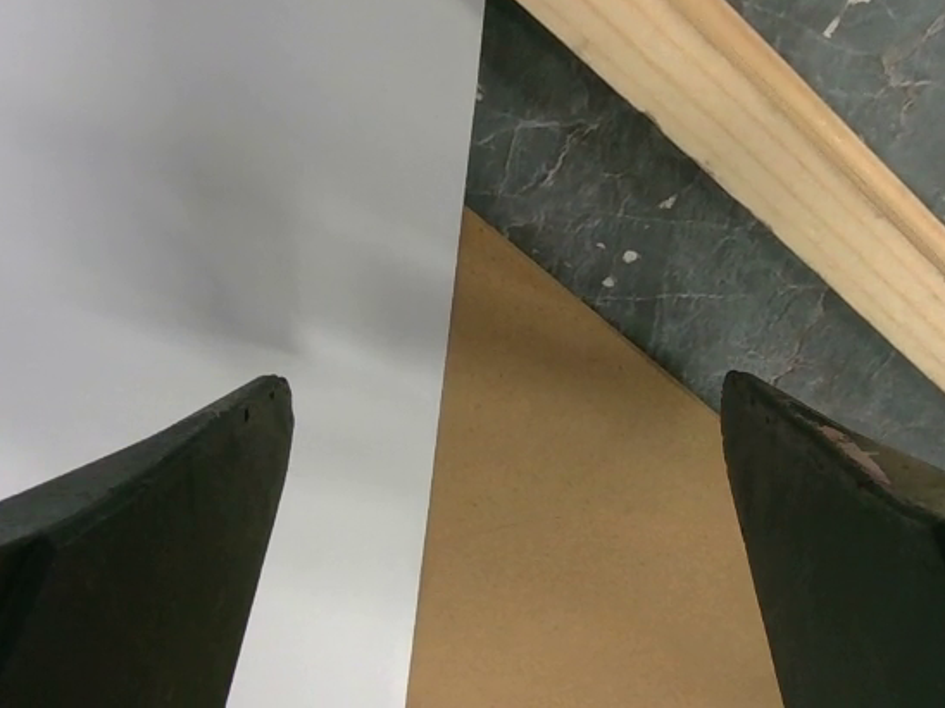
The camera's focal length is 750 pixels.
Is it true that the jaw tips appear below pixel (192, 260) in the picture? yes
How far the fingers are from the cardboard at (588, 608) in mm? 94
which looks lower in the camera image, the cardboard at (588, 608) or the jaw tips the cardboard at (588, 608)
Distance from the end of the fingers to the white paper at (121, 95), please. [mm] 92
